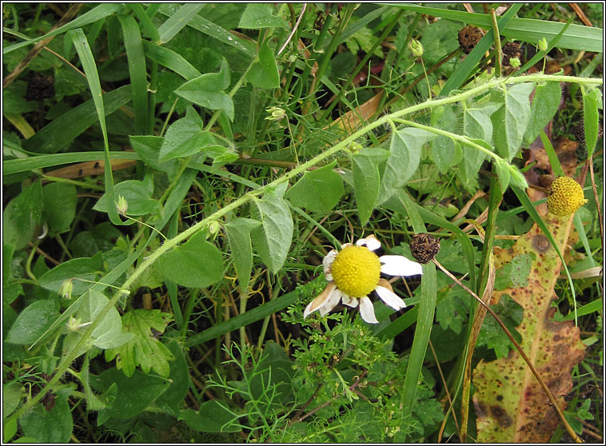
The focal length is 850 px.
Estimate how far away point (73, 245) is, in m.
0.22
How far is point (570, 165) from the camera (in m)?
0.24
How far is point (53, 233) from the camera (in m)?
0.22
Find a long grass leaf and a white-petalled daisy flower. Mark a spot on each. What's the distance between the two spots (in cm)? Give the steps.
Long grass leaf: pixel (420, 319), depth ~ 20.0 cm
White-petalled daisy flower: pixel (360, 278), depth ~ 18.1 cm
Difference in the image plane ~ 1.9 cm
Depth difference = 20.0 - 18.1 = 1.9 cm
Distance = sqrt(difference in the image plane**2 + depth difference**2) = sqrt(1.9**2 + 1.9**2) = 2.7 cm
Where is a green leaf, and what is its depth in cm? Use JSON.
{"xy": [273, 228], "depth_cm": 17.0}
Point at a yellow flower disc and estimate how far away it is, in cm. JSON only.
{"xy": [356, 271], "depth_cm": 18.1}
